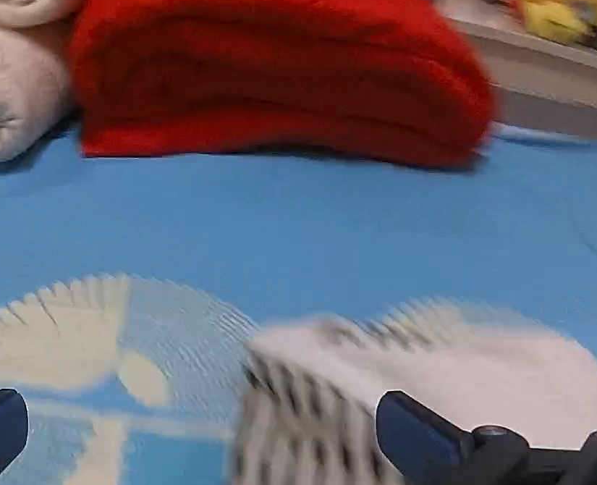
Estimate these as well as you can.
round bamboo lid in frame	0
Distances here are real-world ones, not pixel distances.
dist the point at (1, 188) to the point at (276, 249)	36.6 cm
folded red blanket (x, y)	(276, 70)
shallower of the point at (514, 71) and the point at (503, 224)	The point at (503, 224)
